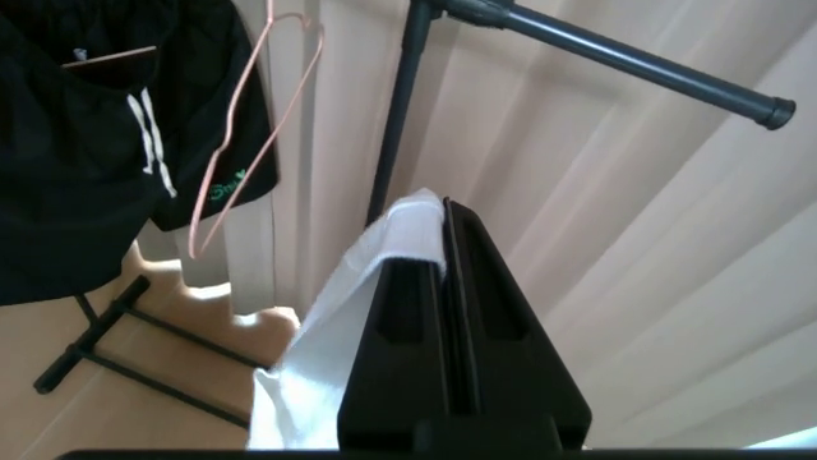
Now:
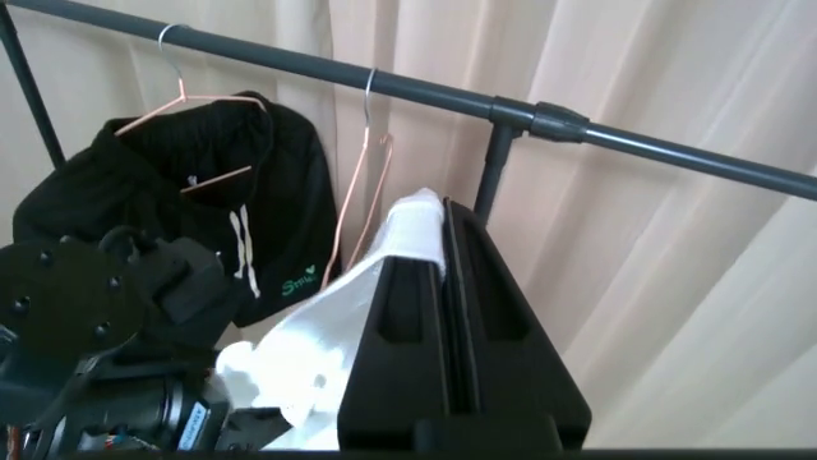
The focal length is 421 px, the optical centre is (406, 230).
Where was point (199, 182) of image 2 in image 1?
[90, 57]
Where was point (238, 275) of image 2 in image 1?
[147, 170]
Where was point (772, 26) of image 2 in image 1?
out of view
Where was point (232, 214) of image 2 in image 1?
[131, 97]
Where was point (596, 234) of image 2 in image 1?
[536, 152]
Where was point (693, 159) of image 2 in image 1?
[620, 56]
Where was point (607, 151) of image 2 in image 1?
[553, 60]
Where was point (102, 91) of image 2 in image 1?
out of view
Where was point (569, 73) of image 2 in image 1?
out of view
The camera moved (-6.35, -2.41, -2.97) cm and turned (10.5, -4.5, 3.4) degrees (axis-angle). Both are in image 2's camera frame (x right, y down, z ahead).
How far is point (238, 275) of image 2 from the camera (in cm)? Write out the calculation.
Same point in image 1: (147, 170)
Lens distortion: small
Without the rotation = (147, 170) rotated by (-10.5, 4.5, -3.4) degrees = (191, 262)
Parallax in x = 191 - 238 = -47 px
Pixels from centre = 191 - 406 = -215 px
Depth = (focal length * move right - pixels from centre * move ahead) / parallax = (421 * (-6.35) - (-215) * (-2.97)) / (-47) = (-2673.35 - 638.55) / (-47) = -3311.9 / (-47) = 70.5 cm
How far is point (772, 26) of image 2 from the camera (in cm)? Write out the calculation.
Same point in image 1: out of view, so can't triangulate
Depth by eye: about 49.3 cm
